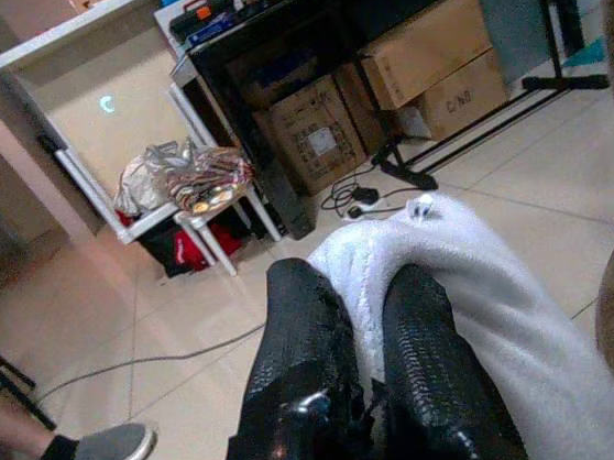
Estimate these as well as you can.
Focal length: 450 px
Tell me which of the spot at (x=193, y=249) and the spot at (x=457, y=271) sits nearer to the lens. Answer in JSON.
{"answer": "spot at (x=457, y=271)"}
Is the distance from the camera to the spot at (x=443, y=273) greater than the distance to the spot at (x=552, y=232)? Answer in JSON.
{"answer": false}
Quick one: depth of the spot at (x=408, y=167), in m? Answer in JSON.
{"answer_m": 1.558}
